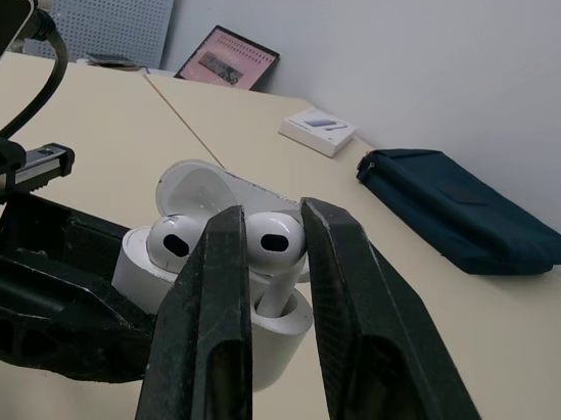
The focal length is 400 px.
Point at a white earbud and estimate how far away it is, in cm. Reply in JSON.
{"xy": [275, 235], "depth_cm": 9.5}
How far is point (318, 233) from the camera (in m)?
0.08
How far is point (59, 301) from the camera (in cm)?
9.3
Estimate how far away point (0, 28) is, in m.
0.11
